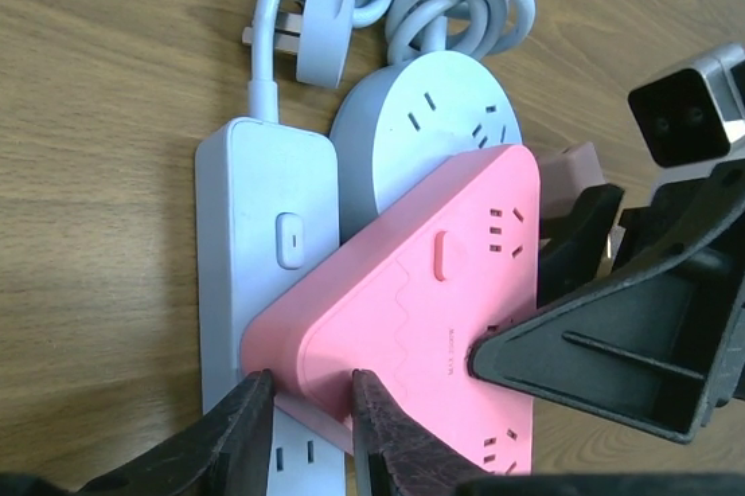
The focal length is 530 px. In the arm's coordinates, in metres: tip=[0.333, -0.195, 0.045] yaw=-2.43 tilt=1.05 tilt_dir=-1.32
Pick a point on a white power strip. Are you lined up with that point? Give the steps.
White power strip: at (266, 176)
Spot straight below the gripper: (310, 379)
Gap right in the picture ≈ 0.001 m
Gap up in the picture ≈ 0.064 m
Picture right, in the arm's axes = (cos(yaw), sin(yaw)) = (cos(-2.43), sin(-2.43)) = (-0.757, -0.653)
Picture up, in the arm's axes = (-sin(yaw), cos(yaw)) = (0.653, -0.757)
Move = gap right × picture right + gap up × picture up = 0.001 × (-0.757, -0.653) + 0.064 × (0.653, -0.757) = (0.041, -0.049) m
Goal = tip + move = (0.333, -0.195) + (0.041, -0.049) = (0.374, -0.244) m
Length of the move = √(0.041² + (-0.049)²) = 0.064 m
Lined up (within 0.02 m)? 0.064 ≥ 0.02, so no
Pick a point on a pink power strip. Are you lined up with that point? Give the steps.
Pink power strip: at (440, 270)
Spot straight below the gripper: (310, 379)
Gap right in the picture ≈ 0.049 m
Gap up in the picture ≈ 0.033 m
Picture right, in the arm's axes = (cos(yaw), sin(yaw)) = (cos(-2.43), sin(-2.43)) = (-0.757, -0.653)
Picture up, in the arm's axes = (-sin(yaw), cos(yaw)) = (0.653, -0.757)
Move = gap right × picture right + gap up × picture up = 0.049 × (-0.757, -0.653) + 0.033 × (0.653, -0.757) = (-0.016, -0.057) m
Goal = tip + move = (0.333, -0.195) + (-0.016, -0.057) = (0.317, -0.252) m
Length of the move = √((-0.016)² + (-0.057)²) = 0.059 m
Lined up (within 0.02 m)? 0.059 ≥ 0.02, so no
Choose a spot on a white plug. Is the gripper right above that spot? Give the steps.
White plug: at (315, 35)
Spot straight below the gripper: (310, 379)
Gap right in the picture ≈ 0.017 m
Gap up in the picture ≈ 0.113 m
Picture right, in the arm's axes = (cos(yaw), sin(yaw)) = (cos(-2.43), sin(-2.43)) = (-0.757, -0.653)
Picture up, in the arm's axes = (-sin(yaw), cos(yaw)) = (0.653, -0.757)
Move = gap right × picture right + gap up × picture up = 0.017 × (-0.757, -0.653) + 0.113 × (0.653, -0.757) = (0.061, -0.097) m
Goal = tip + move = (0.333, -0.195) + (0.061, -0.097) = (0.394, -0.292) m
Length of the move = √(0.061² + (-0.097)²) = 0.115 m
Lined up (within 0.02 m)? 0.115 ≥ 0.02, so no
